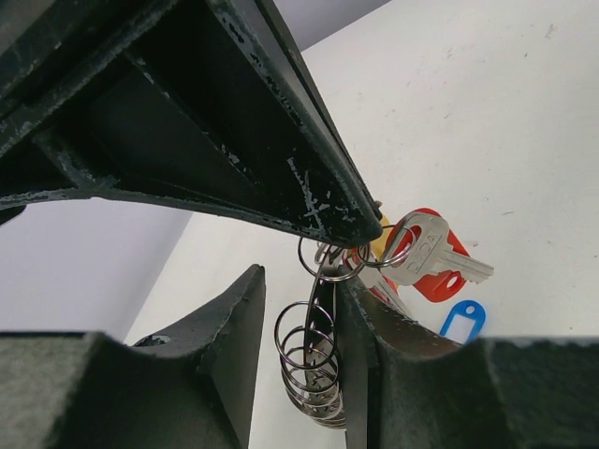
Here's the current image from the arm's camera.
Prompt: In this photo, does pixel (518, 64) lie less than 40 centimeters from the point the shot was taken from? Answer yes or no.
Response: yes

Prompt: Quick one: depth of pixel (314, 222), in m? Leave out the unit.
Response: 0.11

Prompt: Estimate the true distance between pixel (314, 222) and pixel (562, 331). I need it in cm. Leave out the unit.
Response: 17

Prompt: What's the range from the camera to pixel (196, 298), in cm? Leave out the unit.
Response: 49

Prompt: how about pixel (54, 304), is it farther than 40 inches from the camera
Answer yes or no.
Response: no

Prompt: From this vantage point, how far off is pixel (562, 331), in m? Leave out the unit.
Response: 0.19

